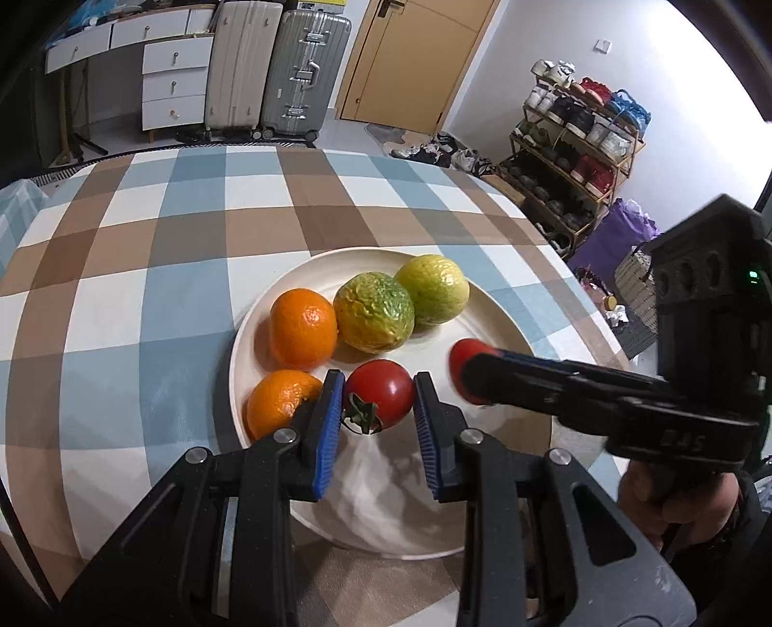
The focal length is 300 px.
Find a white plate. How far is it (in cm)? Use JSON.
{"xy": [379, 506], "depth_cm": 12.6}
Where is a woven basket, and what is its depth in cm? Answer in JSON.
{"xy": [628, 275], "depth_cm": 78.6}
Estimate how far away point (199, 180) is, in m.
0.251
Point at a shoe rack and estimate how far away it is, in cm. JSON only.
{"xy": [596, 151], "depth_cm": 99.2}
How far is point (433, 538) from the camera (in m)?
0.109
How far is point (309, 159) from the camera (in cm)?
33.6
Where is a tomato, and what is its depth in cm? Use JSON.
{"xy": [379, 392], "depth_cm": 11.1}
